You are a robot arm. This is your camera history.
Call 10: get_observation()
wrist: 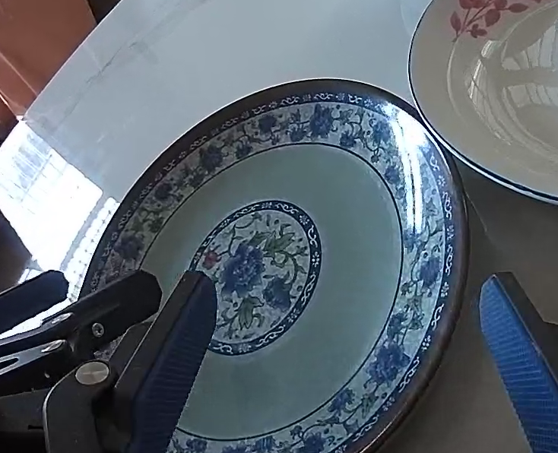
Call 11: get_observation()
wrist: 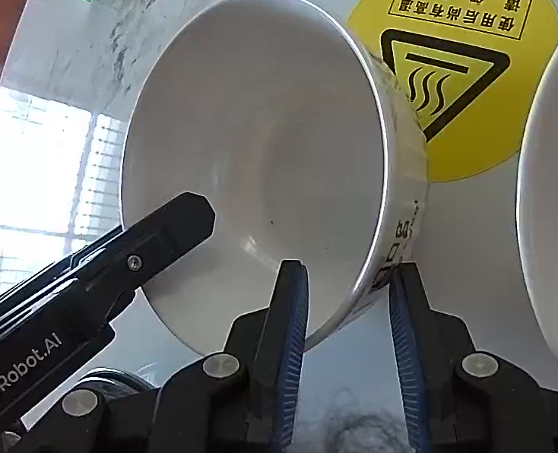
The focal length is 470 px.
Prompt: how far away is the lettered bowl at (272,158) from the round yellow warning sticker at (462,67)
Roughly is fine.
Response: approx. 8 centimeters

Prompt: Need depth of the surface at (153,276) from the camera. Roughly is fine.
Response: approx. 15 centimeters

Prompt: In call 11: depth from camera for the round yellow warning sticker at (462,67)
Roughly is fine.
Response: approx. 16 centimeters

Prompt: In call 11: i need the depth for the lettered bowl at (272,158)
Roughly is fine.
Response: approx. 18 centimeters

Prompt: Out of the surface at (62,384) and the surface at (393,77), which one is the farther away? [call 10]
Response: the surface at (393,77)

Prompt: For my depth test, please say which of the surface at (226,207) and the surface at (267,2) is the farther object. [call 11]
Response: the surface at (226,207)

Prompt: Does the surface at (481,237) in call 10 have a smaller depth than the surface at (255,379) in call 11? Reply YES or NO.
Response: NO

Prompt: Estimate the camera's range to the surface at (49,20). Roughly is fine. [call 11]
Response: approx. 44 centimeters

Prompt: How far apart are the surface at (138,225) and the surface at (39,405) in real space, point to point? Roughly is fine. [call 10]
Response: approx. 17 centimeters

